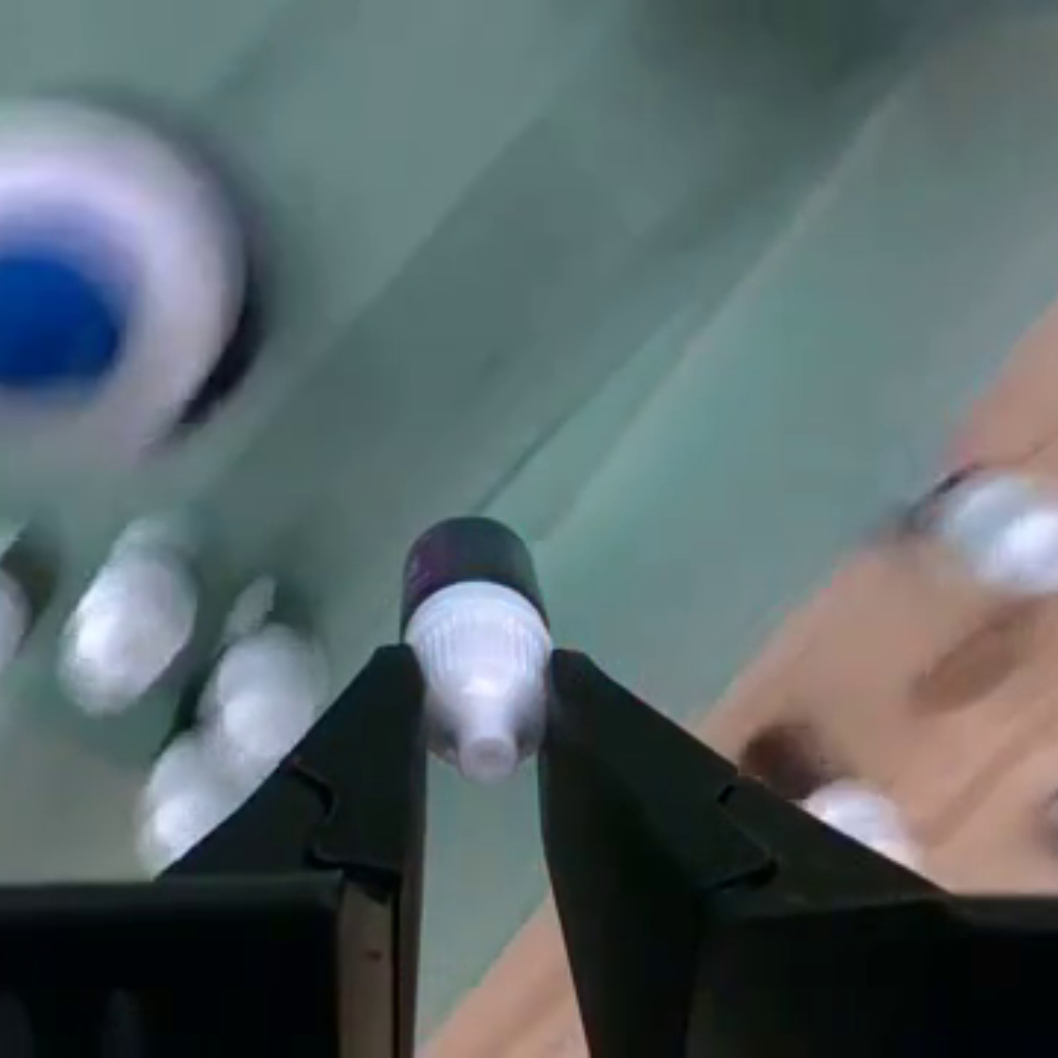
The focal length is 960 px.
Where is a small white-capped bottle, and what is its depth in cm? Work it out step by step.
Location: (136, 606)
Endpoints: (90, 588), (184, 648)
Apparent span = sqrt((184 - 90)^2 + (648 - 588)^2) = 112 px
Actual span: about 1.9 cm
Distance = focal length * actual span / apparent span = 960 * 1.9 / 112 = 16.3 cm
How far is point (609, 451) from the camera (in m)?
0.190
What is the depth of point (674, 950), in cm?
6.6
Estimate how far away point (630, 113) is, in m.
0.170
